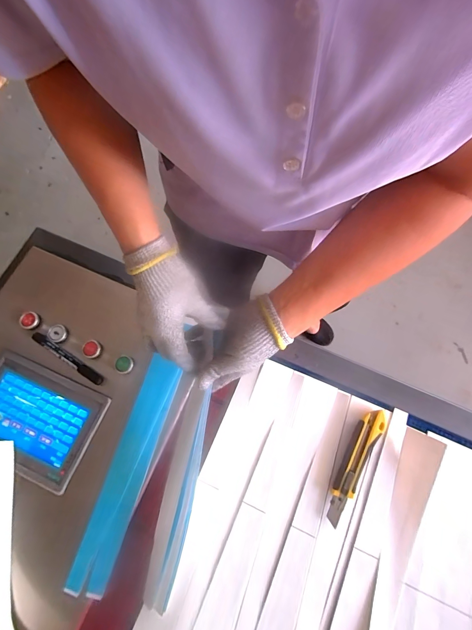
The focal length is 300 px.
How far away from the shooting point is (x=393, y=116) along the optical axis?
171 millimetres

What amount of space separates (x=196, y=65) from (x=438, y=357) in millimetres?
1394

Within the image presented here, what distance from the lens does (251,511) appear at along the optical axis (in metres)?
0.426

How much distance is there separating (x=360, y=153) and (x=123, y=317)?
1.426ft

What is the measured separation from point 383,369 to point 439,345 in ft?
0.864

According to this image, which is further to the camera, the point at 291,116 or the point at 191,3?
the point at 291,116

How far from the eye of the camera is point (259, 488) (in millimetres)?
435

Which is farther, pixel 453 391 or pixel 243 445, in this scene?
pixel 453 391

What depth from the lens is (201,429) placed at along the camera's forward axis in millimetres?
373

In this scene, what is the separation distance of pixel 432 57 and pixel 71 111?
0.283 meters

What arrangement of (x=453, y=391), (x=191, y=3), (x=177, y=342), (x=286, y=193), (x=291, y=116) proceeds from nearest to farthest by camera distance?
(x=191, y=3), (x=291, y=116), (x=286, y=193), (x=177, y=342), (x=453, y=391)

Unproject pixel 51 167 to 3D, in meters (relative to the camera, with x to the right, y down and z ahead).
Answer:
(-0.921, -0.736, 1.487)

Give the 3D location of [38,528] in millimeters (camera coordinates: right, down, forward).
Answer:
(-281, 303, 423)

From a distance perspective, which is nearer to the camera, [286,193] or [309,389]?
[286,193]

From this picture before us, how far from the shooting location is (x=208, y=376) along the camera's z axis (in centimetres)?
35.0

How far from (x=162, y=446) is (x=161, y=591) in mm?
174

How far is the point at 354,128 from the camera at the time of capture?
0.183m

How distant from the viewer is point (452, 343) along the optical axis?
1244 mm

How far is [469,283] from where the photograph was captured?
131.4 centimetres

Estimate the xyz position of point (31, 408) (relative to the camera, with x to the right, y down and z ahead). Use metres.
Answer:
(-0.319, 0.146, 0.466)

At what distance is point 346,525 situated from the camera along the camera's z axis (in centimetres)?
42.1

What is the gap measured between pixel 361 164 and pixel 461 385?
4.367ft

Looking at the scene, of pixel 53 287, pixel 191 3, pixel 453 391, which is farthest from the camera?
pixel 453 391
